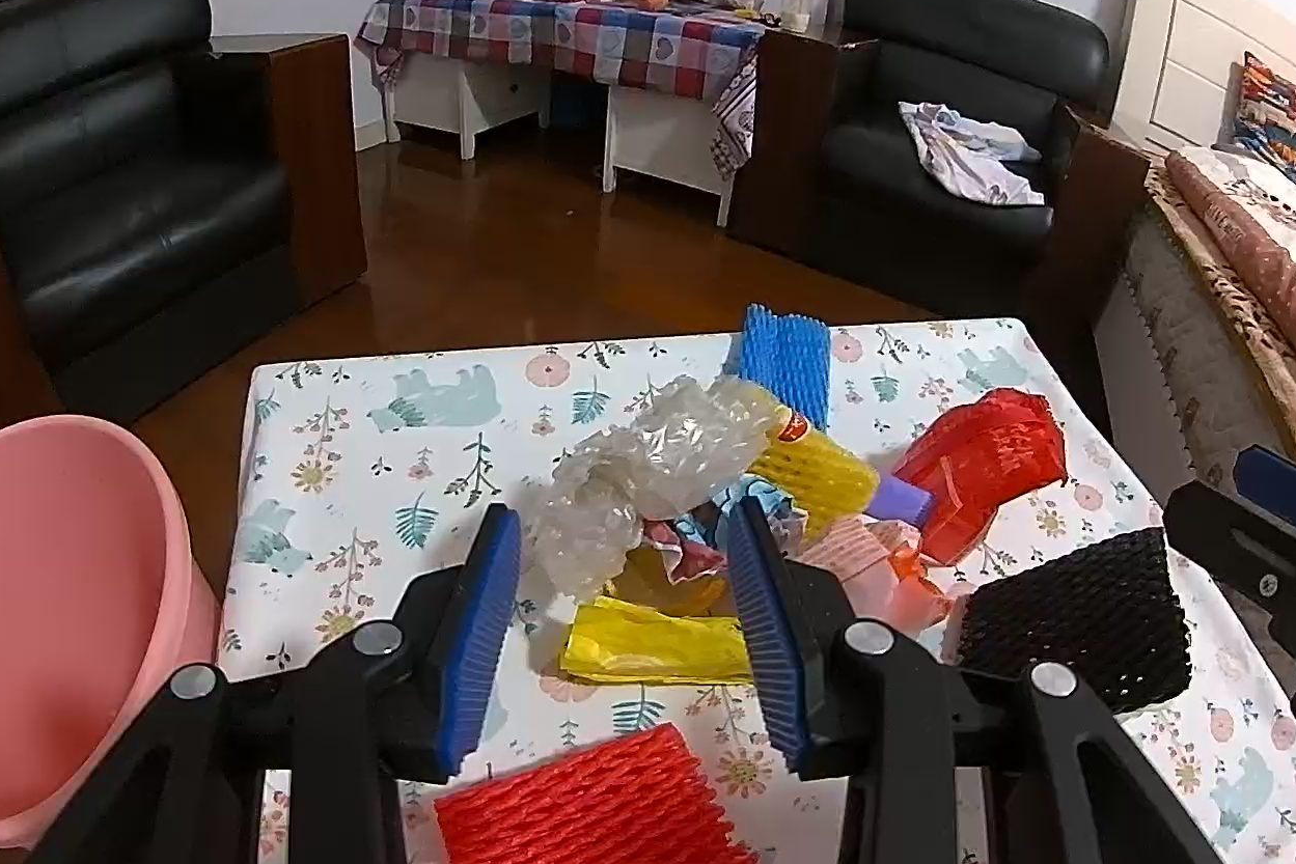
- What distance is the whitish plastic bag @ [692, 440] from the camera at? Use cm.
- 21.9 centimeters
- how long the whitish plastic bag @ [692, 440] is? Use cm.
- 10.6 centimeters
